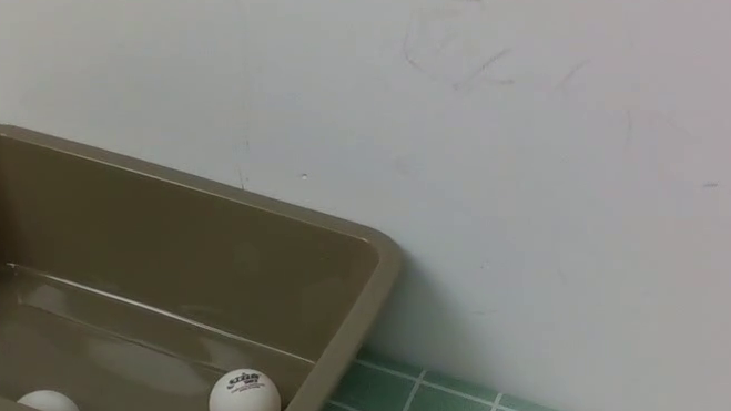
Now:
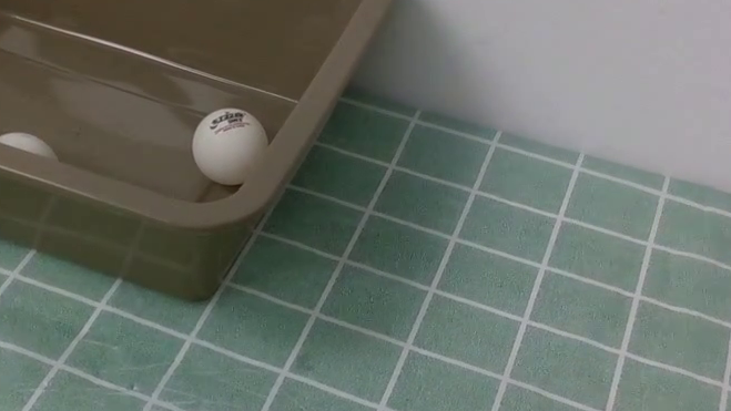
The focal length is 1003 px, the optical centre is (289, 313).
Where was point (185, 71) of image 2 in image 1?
[206, 330]
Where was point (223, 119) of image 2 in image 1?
[239, 379]
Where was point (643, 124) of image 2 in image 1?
[637, 393]
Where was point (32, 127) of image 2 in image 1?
[58, 383]
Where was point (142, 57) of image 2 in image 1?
[164, 315]
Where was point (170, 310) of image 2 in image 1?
out of view
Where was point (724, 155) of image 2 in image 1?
out of view
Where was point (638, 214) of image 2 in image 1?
out of view
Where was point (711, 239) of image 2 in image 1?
out of view
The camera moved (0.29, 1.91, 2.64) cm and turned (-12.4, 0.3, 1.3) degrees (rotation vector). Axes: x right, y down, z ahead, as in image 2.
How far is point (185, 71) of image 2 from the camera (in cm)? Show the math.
Same point in image 1: (206, 330)
Lens distortion: small
Corrected for the turn = (206, 330) rotated by (12.4, -0.3, -1.3) degrees = (197, 112)
Shift in y = 112 - 71 = 41 px
Pixels from centre = 112 - 313 = -201 px
Depth = (focal length * move down - pixels from centre * move ahead) / shift = (1003 * 1.91 - (-201) * 2.64) / 41 = (1915.73 - (-530.64)) / 41 = 2446.37 / 41 = 59.7 cm
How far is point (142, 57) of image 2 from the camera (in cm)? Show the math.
Same point in image 1: (164, 315)
Lens distortion: small
Corrected for the turn = (164, 315) rotated by (12.4, -0.3, -1.3) degrees = (153, 98)
Shift in y = 98 - 57 = 41 px
Pixels from centre = 98 - 313 = -215 px
Depth = (focal length * move down - pixels from centre * move ahead) / shift = (1003 * 1.91 - (-215) * 2.64) / 41 = (1915.73 - (-567.6)) / 41 = 2483.33 / 41 = 60.6 cm
